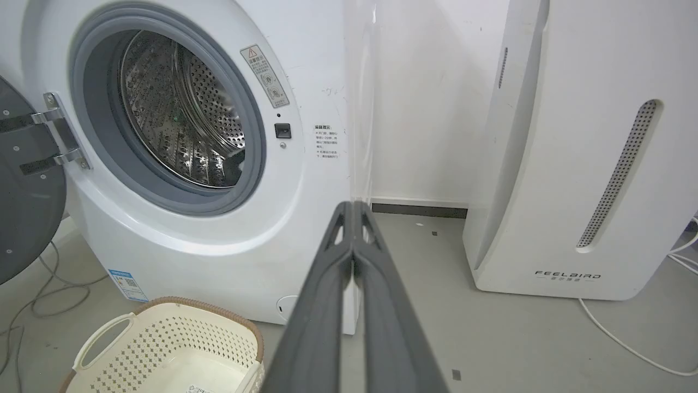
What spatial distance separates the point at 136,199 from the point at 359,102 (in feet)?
1.54

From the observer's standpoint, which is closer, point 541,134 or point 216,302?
point 541,134

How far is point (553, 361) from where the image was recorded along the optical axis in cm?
54.5

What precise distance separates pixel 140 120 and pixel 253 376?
53.9 cm

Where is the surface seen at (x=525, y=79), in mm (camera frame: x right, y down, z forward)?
(309, -201, 455)

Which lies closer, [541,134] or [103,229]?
[541,134]

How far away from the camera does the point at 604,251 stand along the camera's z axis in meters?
0.56

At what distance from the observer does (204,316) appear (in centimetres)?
52.9

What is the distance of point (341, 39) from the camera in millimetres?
299

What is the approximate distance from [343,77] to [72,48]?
42.0 centimetres

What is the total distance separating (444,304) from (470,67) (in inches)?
25.41

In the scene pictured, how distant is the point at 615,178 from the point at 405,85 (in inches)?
21.25

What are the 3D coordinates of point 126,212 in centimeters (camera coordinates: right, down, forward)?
(-45.2, 3.4, 53.7)

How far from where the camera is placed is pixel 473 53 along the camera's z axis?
72.1 centimetres

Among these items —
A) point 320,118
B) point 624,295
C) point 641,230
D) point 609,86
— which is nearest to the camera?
point 320,118

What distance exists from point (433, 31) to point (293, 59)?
57.0 cm

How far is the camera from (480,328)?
621 millimetres

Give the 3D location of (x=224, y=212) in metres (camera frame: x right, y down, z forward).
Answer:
(-0.227, 0.031, 0.495)

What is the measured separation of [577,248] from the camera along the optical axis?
0.57 meters

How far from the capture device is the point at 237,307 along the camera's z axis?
611 millimetres

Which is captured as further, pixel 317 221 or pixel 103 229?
pixel 103 229

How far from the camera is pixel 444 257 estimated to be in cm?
82.1

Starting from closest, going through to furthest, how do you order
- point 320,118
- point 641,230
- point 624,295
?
point 320,118, point 641,230, point 624,295
